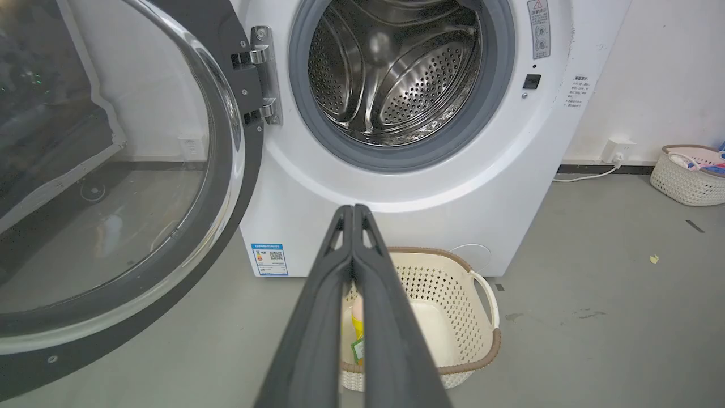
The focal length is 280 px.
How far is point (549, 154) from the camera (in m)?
0.470
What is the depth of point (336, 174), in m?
0.516
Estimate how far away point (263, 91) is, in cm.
41.6
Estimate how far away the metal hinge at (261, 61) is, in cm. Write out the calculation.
True span ≈ 13.9 cm
Edge pixels: (257, 26), (270, 124)
Span in pixels = √((270 − 257)² + (124 − 26)²) = 99 px
Depth = focal length × true span ÷ span in pixels = 280 × 13.9 ÷ 99 = 39.3 cm
